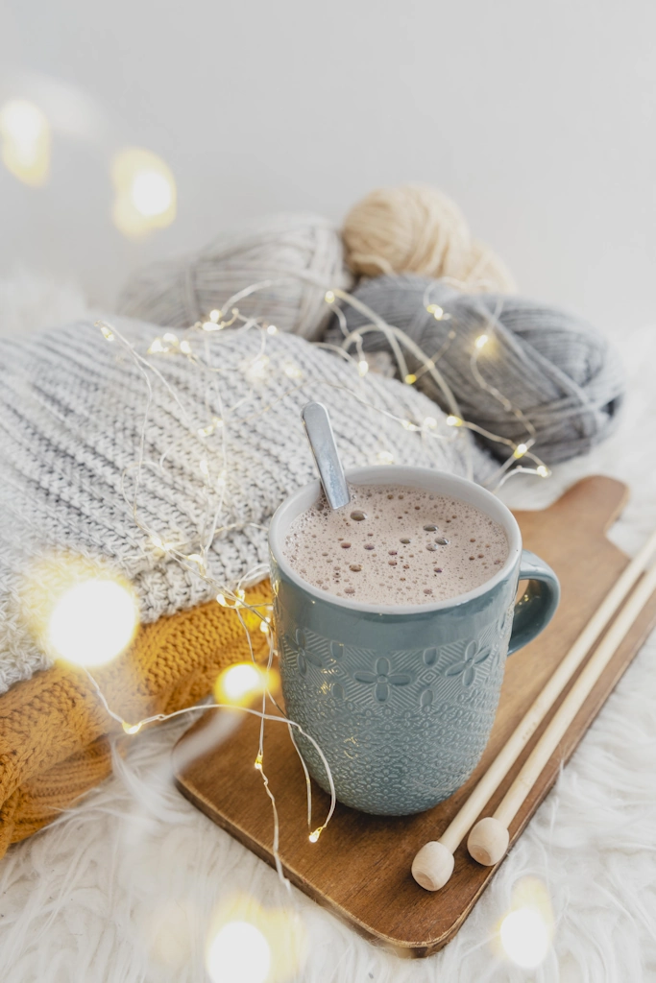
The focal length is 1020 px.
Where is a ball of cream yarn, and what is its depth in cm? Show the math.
Pixel: (244, 268)
Edge pixels: (120, 299), (342, 259)
Apparent span = sqrt((342 - 120)**2 + (299 - 259)**2) = 226 px
Actual span ~ 13.3 cm
Distance from the camera = focal length * actual span / apparent span = 1020 * 13.3 / 226 = 60.0 cm
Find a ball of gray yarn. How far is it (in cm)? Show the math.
Pixel: (508, 364)
Edge pixels: (355, 293), (615, 414)
Apparent span = sqrt((615 - 355)**2 + (414 - 293)**2) = 287 px
Actual span ~ 15.4 cm
Distance from the camera = focal length * actual span / apparent span = 1020 * 15.4 / 287 = 54.7 cm
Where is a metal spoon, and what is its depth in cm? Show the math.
Pixel: (326, 454)
Edge pixels: (311, 403), (341, 507)
Apparent span = sqrt((341 - 311)**2 + (507 - 403)**2) = 108 px
Actual span ~ 3.8 cm
Distance from the camera = focal length * actual span / apparent span = 1020 * 3.8 / 108 = 35.9 cm
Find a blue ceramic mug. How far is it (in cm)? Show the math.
Pixel: (401, 663)
Edge pixels: (352, 805), (466, 481)
Apparent span = sqrt((466 - 352)**2 + (805 - 481)**2) = 343 px
Actual span ~ 11.4 cm
Distance from the camera = focal length * actual span / apparent span = 1020 * 11.4 / 343 = 33.9 cm
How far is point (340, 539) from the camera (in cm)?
35.5
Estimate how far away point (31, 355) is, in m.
0.482
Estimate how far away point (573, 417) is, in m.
0.544
